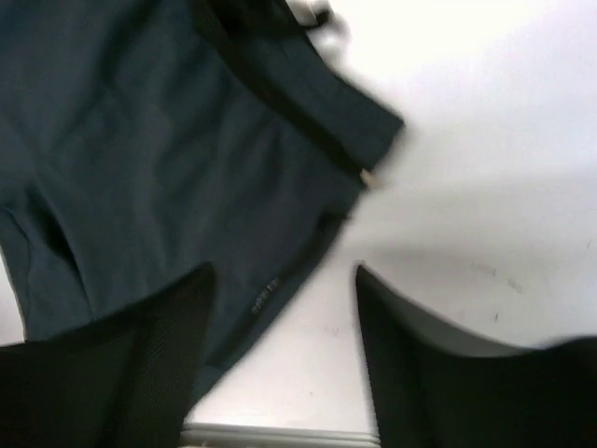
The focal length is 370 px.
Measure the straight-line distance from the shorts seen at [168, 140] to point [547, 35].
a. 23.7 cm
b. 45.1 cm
a.
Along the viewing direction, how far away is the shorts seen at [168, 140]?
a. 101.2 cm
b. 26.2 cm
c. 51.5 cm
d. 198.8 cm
b.
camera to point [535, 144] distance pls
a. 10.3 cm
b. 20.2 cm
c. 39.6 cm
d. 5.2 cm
b.
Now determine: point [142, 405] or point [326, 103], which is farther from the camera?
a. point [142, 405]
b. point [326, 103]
b.
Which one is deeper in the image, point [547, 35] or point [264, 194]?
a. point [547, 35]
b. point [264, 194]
b.
